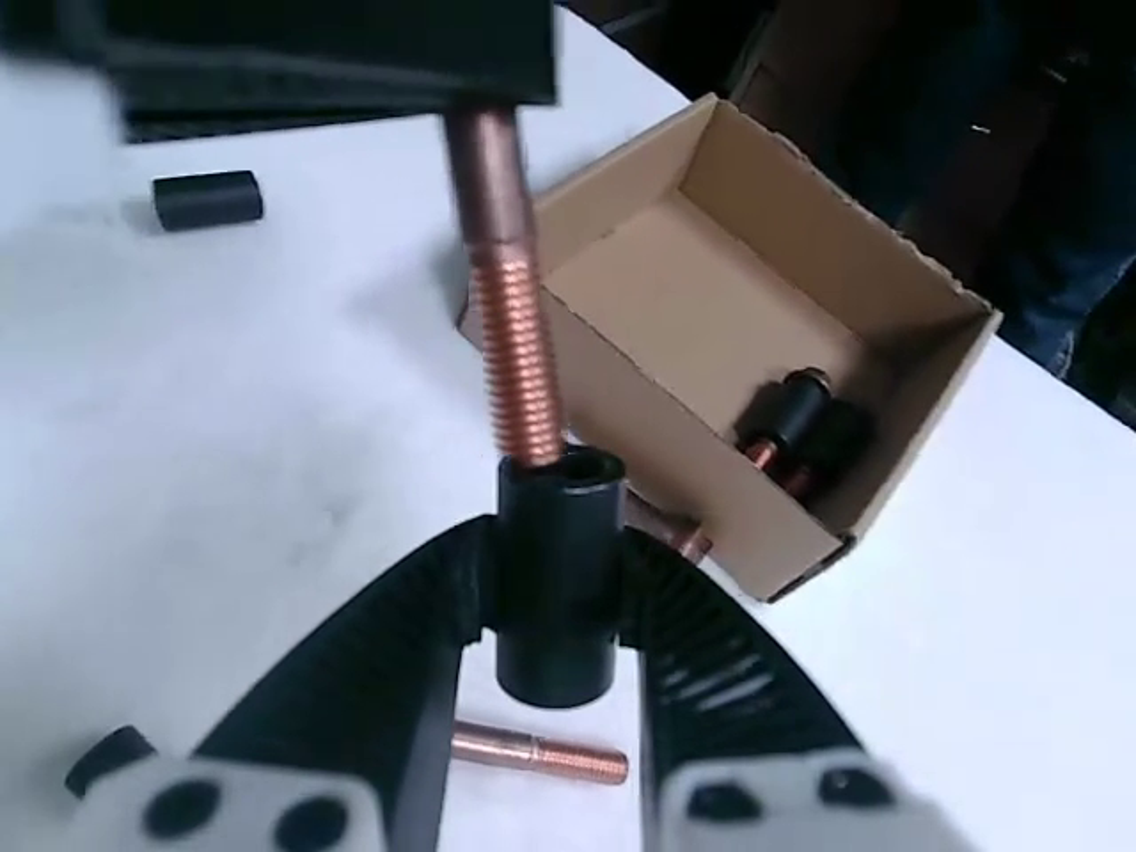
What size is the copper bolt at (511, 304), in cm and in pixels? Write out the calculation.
Actual span ≈ 4.9 cm
Edge pixels: (478, 111), (539, 466)
Apparent span = sqrt((539 - 478)^2 + (466 - 111)^2) = 360 px
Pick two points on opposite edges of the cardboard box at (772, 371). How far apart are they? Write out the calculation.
Actual span ≈ 15.4 cm
Edge pixels: (551, 192), (900, 474)
Apparent span = sqrt((900 - 551)^2 + (474 - 192)^2) = 449 px
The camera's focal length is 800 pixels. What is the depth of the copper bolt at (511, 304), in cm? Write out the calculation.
Depth = focal length * actual span / apparent span = 800 * 4.9 / 360 = 10.9 cm
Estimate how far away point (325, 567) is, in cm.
23.7
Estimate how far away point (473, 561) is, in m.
0.12
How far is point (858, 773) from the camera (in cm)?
7.9
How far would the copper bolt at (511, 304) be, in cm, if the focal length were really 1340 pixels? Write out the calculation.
Depth = focal length * actual span / apparent span = 1340 * 4.9 / 360 = 18.2 cm
